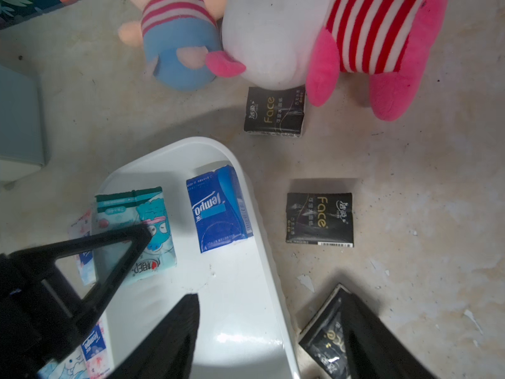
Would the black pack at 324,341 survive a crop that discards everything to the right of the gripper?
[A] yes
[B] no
B
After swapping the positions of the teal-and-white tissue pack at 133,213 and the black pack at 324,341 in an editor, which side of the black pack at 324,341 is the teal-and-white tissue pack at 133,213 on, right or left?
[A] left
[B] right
B
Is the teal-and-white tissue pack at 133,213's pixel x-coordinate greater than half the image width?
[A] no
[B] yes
A
